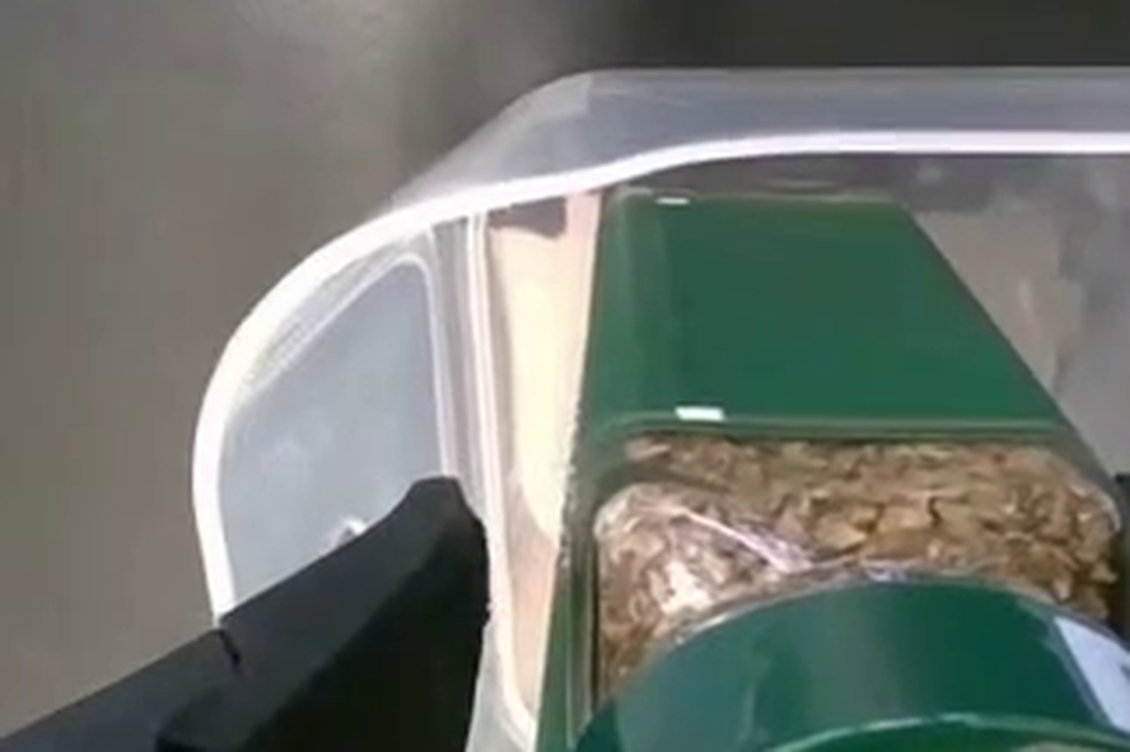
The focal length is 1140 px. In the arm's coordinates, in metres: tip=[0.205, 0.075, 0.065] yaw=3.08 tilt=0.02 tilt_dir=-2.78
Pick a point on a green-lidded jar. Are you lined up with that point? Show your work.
Green-lidded jar: at (865, 596)
Where the gripper would land: (746, 341)
Offset right in the image ~ 0.001 m
Offset up in the image ~ 0.015 m (as if seen from straight overhead; perspective puts the point's pixel below the landing spot)
Image right, in the arm's axes = (cos(yaw), sin(yaw)) = (cos(3.08), sin(3.08)) = (-0.998, 0.062)
Image up, in the arm's axes = (-sin(yaw), cos(yaw)) = (-0.062, -0.998)
Move = offset right * image right + offset up * image up = 0.001 * (-0.998, 0.062) + 0.015 * (-0.062, -0.998) = (-0.002, -0.015) m
Goal = tip + move = (0.205, 0.075) + (-0.002, -0.015) = (0.203, 0.060) m
Length of the move = sqrt((-0.002)**2 + (-0.015)**2) = 0.015 m
Lined up (within 0.02 m)? 0.015 < 0.02, so yes
